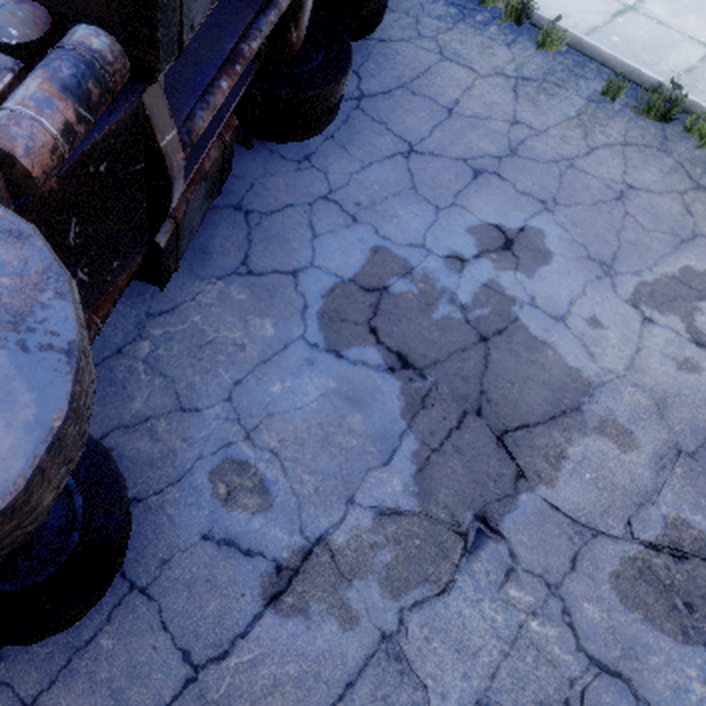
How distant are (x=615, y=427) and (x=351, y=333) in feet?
6.22

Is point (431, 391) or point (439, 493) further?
point (431, 391)

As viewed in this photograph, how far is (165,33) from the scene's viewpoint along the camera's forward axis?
2784mm

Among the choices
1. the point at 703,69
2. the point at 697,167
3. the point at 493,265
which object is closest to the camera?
the point at 493,265

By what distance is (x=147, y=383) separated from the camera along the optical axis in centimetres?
455

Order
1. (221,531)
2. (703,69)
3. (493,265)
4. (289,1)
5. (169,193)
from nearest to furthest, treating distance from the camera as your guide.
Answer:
(169,193)
(221,531)
(289,1)
(493,265)
(703,69)

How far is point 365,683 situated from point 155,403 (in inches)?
85.2

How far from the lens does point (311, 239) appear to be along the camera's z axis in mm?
5270

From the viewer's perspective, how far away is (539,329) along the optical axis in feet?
16.6

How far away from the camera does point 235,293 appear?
16.3 ft

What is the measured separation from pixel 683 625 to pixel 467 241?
2.91 metres

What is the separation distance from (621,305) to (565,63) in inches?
115

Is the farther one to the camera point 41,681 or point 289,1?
point 289,1

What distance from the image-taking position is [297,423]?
453cm

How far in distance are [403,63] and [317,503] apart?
14.9 ft

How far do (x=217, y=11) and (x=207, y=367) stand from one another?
2581 mm

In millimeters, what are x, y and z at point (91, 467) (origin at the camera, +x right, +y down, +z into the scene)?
(-1632, 690, 3881)

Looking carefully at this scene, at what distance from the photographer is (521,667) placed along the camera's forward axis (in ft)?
13.1

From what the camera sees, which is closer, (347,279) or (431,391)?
(431,391)

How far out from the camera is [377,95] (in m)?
6.15

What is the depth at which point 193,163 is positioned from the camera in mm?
4517

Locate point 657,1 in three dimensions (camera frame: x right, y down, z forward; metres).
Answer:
(3.33, -3.93, 7.16)

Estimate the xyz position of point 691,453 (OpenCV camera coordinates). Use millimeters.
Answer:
(2202, 621, 4703)
